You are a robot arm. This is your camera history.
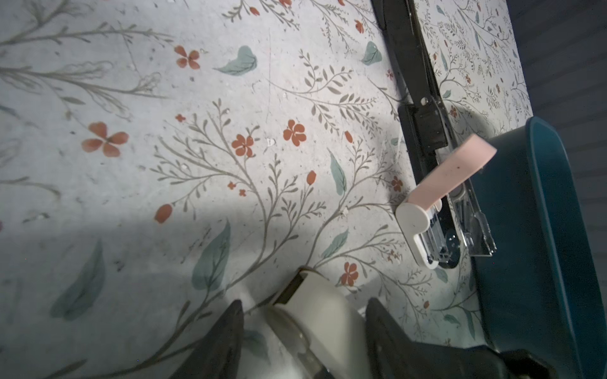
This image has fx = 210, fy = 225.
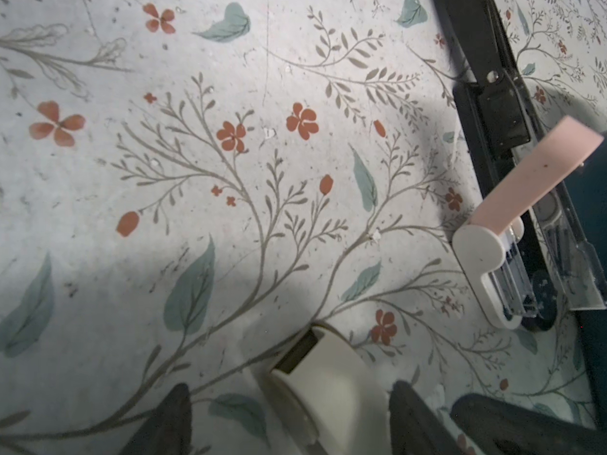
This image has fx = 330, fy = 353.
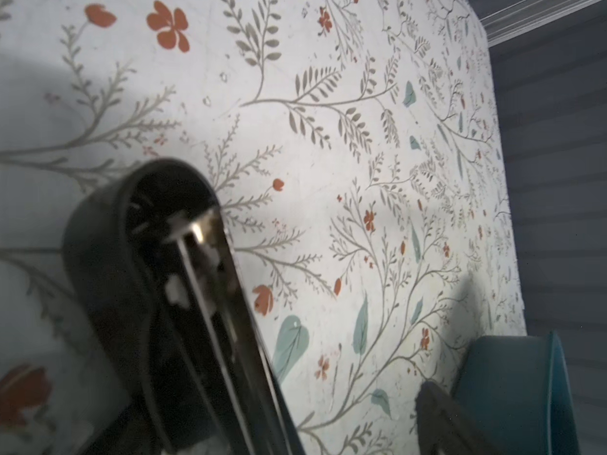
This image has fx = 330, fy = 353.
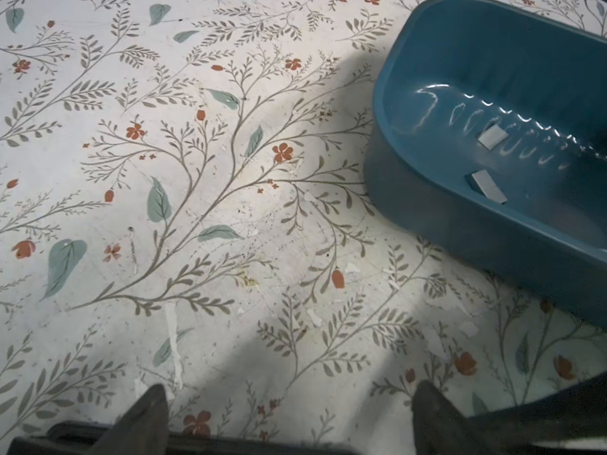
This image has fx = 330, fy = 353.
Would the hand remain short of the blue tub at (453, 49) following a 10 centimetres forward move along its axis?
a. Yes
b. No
a
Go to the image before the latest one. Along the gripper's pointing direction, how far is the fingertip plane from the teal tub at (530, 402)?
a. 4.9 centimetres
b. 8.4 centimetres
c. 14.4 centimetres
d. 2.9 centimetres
b
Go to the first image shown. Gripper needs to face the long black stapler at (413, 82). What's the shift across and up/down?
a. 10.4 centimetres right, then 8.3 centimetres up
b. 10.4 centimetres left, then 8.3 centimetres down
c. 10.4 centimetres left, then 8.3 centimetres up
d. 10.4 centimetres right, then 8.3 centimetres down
a
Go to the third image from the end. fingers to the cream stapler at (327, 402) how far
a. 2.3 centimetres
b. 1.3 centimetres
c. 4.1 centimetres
b
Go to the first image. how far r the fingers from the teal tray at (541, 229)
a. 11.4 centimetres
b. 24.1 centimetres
b
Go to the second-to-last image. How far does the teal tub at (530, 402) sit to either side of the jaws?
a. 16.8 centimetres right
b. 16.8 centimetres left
a
